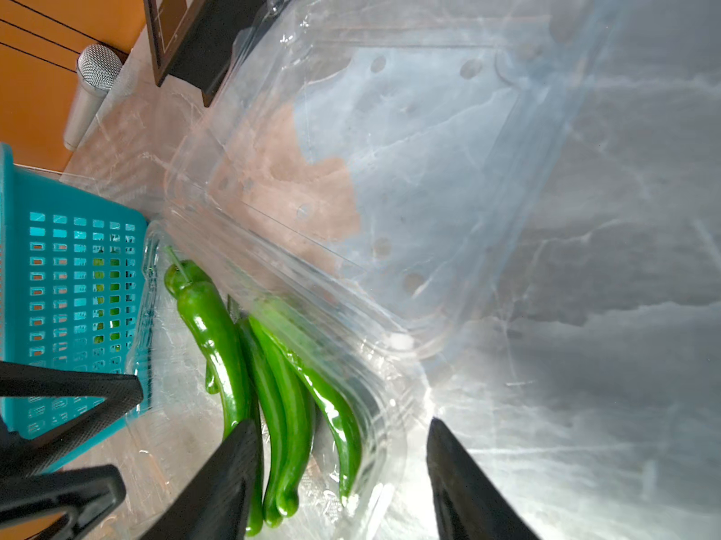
Seen from the wrist camera, the pepper near (299,407) is offset from the fingertips by 21 mm to the left.
Looking down the gripper's axis, the fingertips are behind the pepper near (299,407) by 42 mm.
Compared with the fingertips, the teal basket near (58,240) sits off to the side by 231 mm to the left.
The teal basket near (58,240) lies ahead of the gripper tips, along the gripper axis, by 165 mm.
